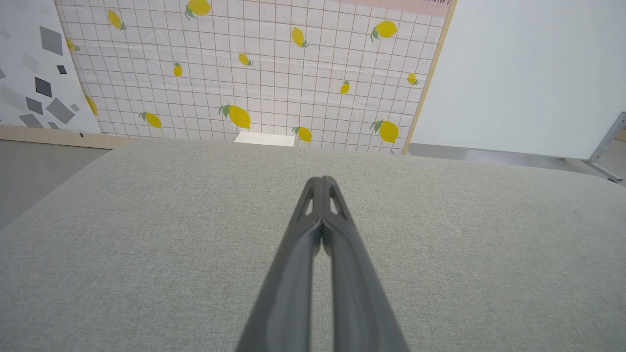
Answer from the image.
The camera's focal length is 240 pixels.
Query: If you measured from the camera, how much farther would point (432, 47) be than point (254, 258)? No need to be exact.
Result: 0.55 m
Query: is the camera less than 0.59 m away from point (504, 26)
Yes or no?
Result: no
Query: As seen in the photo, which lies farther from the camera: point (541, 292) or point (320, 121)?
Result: point (320, 121)
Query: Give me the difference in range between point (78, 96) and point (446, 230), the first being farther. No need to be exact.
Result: 0.58 m
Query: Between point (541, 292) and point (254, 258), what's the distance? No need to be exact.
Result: 0.29 m
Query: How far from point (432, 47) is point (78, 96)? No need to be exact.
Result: 1.31 m
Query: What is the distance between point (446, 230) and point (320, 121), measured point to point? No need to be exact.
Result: 0.70 m
